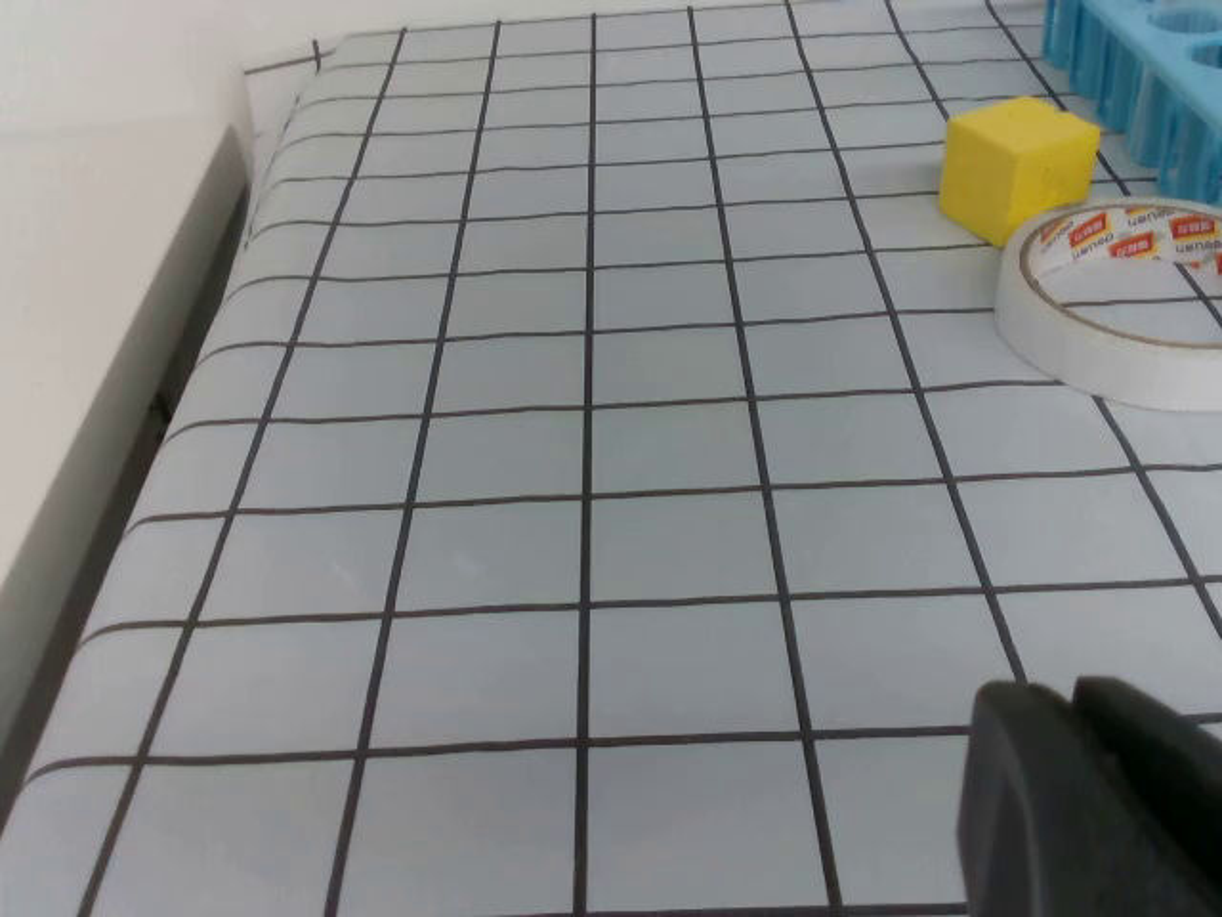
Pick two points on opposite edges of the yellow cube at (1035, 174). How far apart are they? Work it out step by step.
Actual span ≈ 5.1 cm
Opposite edges: (944, 163), (1090, 181)
Apparent span = √((1090 - 944)² + (181 - 163)²) = 147 px
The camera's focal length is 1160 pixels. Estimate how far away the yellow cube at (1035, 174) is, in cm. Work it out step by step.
Distance from the camera = focal length · actual span / apparent span = 1160 · 5.1 / 147 = 40.2 cm
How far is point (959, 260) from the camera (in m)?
0.421
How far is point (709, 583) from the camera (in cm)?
30.4
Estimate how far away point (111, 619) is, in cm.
30.7
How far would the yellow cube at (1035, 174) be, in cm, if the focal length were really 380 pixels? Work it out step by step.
Distance from the camera = focal length · actual span / apparent span = 380 · 5.1 / 147 = 13.2 cm
